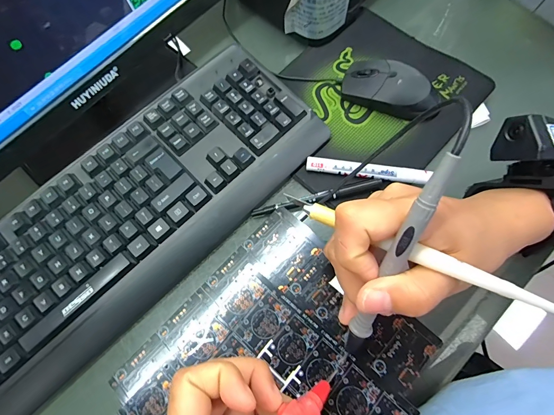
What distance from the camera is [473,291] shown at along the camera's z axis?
31.1 centimetres

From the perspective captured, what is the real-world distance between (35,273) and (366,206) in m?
0.31

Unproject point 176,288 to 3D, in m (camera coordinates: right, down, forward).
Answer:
(-0.102, 0.082, 0.323)

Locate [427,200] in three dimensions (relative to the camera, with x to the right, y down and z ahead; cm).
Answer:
(6.7, -0.3, 14.1)

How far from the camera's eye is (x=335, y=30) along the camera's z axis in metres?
0.40

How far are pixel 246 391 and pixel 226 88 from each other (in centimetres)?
29.8

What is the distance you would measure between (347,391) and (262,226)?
0.407 feet

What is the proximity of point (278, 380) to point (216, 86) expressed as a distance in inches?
11.59

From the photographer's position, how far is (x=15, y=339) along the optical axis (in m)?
0.28

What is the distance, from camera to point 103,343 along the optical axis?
0.30 meters

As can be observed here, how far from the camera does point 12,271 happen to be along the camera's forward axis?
0.29 m

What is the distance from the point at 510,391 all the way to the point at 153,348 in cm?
25.5

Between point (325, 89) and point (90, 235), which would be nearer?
point (90, 235)

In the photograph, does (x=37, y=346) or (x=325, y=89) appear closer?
(x=37, y=346)

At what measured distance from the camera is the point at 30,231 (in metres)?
0.30

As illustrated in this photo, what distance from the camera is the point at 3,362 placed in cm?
27.5

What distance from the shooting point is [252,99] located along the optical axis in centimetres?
35.0

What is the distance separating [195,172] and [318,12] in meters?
0.23

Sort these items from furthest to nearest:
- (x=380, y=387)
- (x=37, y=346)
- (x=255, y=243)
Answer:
1. (x=37, y=346)
2. (x=255, y=243)
3. (x=380, y=387)

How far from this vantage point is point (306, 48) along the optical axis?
1.376 feet

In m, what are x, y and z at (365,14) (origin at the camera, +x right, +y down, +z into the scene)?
(0.120, -0.262, 0.432)

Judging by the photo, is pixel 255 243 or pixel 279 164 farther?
pixel 279 164

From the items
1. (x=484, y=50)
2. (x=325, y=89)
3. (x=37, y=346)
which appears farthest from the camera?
(x=484, y=50)
